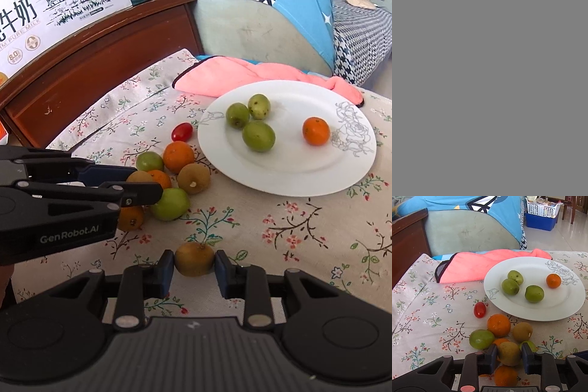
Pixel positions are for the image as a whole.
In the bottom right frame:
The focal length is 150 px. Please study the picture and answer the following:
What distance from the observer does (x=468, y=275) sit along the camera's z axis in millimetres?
316

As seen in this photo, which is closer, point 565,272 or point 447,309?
point 447,309

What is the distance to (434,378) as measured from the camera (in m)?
0.064

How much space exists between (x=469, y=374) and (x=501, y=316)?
0.135m

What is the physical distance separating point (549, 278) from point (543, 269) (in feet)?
0.211

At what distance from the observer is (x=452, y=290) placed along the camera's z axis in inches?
12.02

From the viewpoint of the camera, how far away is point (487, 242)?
448 mm

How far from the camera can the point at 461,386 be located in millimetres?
61

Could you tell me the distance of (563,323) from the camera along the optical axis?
0.206m

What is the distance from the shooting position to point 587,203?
9.517 feet

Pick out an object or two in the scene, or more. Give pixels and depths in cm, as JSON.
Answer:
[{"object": "small orange", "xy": [553, 280], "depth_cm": 25.6}, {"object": "white plate", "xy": [569, 312], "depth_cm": 20.9}, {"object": "brown kiwi", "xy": [509, 353], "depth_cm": 13.7}, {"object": "red cherry tomato", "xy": [479, 309], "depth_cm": 23.3}, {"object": "pink towel", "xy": [481, 267], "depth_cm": 32.7}]

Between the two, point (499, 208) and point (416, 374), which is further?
point (499, 208)

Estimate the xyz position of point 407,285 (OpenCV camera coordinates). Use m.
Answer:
(-0.200, -0.026, 0.310)

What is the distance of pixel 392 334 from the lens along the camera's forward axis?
23.5 cm

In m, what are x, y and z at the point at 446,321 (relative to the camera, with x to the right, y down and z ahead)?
(-0.077, 0.045, 0.241)

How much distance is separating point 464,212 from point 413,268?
0.216 m

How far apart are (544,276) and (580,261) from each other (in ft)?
0.554

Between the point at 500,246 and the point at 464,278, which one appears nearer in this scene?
the point at 464,278
